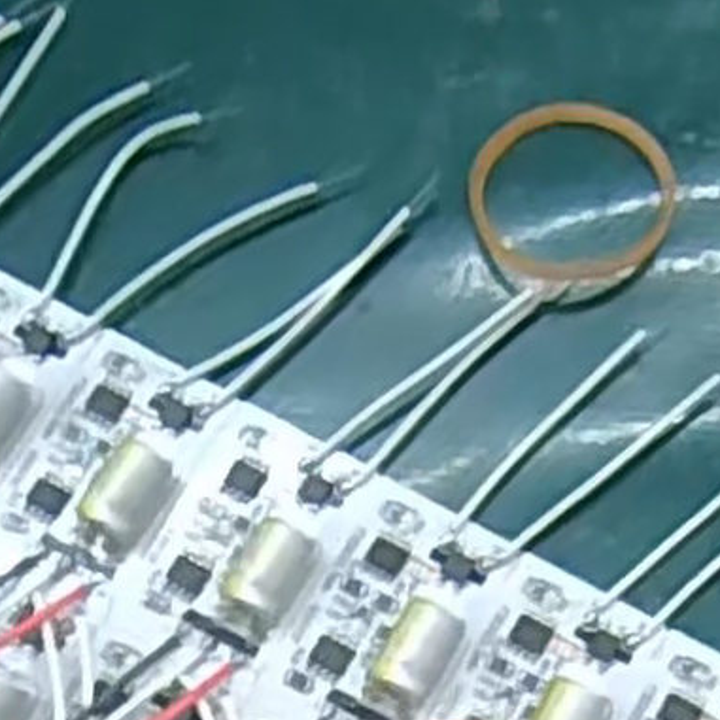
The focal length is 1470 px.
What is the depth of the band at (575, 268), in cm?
21.6
